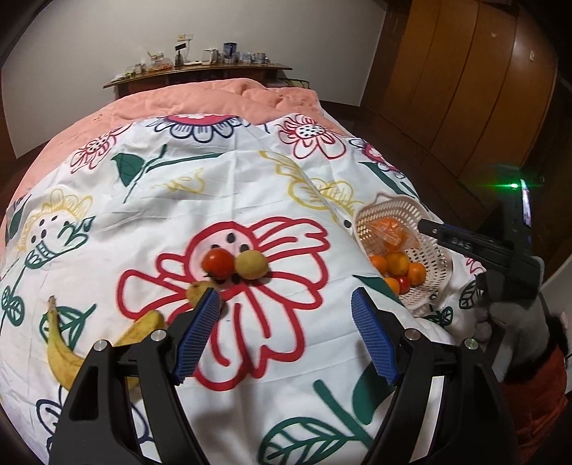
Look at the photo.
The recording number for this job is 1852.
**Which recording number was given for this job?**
Recording number 1852

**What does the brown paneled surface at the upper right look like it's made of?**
It looks like it is made of wood.

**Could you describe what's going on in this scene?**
Several pieces of produce lie on a bed covered with a floral sheet, and a pale basket nearby holds more round, reddish-orange items. Dark gripper fingers reach in from the bottom edge, and someone at the right is holding another dark device. A small table with assorted items stands against the back wall.

**How far into the scene is the yellow-green fruit near (251, 265), counting from the camera?**
184 mm

